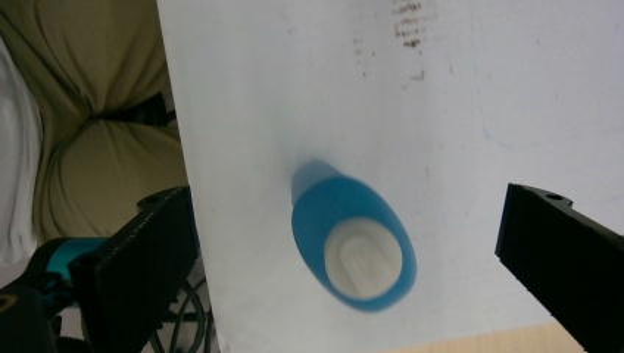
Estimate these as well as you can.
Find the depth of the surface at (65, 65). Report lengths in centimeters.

41

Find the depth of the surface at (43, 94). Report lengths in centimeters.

40

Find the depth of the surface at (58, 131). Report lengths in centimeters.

42

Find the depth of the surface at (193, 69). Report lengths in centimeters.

31

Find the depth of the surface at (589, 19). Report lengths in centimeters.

32

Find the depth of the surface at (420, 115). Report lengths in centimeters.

32

